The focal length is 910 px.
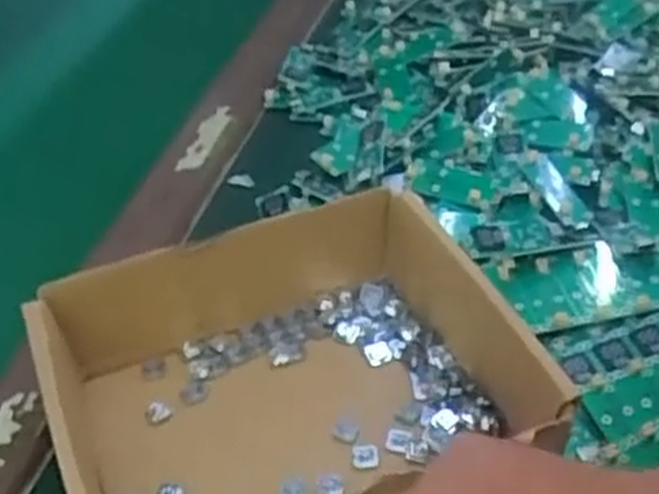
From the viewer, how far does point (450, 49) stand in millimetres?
557

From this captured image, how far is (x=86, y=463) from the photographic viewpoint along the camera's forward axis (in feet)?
1.185

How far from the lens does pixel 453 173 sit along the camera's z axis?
0.472 m

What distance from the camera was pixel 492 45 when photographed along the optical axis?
1.817 ft

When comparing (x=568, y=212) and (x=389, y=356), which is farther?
(x=568, y=212)

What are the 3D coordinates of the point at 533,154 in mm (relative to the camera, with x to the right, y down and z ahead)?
(108, -49, 477)

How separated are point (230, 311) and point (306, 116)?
16.9cm

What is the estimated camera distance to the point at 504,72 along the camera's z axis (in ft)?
1.725

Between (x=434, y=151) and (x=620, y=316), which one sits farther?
(x=434, y=151)

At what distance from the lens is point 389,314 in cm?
40.9

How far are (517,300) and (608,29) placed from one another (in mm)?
252

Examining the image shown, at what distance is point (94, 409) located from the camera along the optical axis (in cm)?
37.6

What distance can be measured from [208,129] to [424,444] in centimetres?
25.2

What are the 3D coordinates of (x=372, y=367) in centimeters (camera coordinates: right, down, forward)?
(1.9, 5.2, 39.2)

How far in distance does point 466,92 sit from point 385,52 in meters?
0.064

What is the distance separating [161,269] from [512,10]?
1.079 feet

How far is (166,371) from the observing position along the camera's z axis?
0.399m

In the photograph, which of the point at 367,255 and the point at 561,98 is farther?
the point at 561,98

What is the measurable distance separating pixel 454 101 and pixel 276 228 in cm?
17.1

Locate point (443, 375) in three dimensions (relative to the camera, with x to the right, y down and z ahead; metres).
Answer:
(0.048, 0.054, 0.380)

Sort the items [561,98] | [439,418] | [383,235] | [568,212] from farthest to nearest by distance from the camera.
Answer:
1. [561,98]
2. [568,212]
3. [383,235]
4. [439,418]

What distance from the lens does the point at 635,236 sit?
429 mm

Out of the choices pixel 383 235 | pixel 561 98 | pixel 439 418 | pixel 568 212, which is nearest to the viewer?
pixel 439 418
